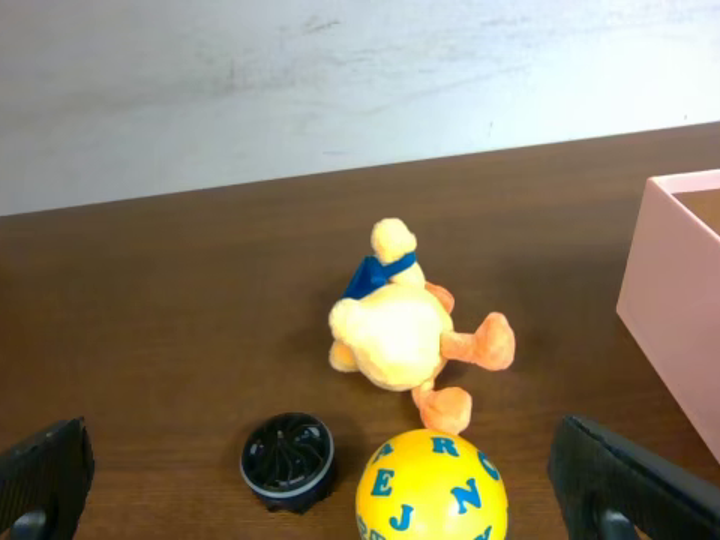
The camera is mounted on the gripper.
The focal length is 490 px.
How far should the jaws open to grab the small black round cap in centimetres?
5.0 centimeters
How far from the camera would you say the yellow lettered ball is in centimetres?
20.7 centimeters
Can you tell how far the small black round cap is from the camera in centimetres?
25.9 centimeters
